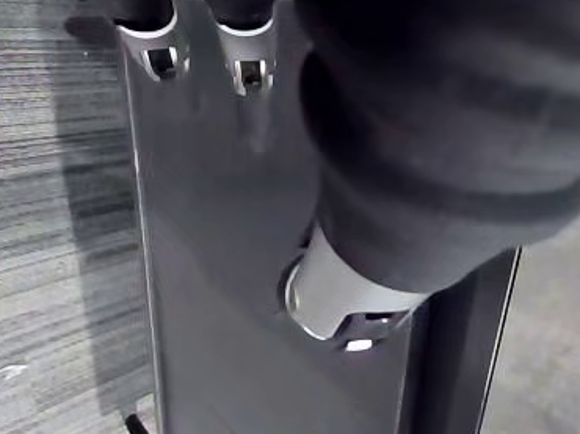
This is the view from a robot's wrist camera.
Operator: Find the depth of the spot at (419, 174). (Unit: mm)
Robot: about 63 mm
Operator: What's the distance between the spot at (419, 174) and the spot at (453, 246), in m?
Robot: about 0.015 m
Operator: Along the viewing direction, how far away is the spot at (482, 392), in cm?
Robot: about 19.5 cm
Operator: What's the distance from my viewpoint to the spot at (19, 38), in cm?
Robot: about 54.6 cm
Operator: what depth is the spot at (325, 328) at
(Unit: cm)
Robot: about 11.4 cm
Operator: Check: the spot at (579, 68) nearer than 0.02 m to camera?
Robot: no
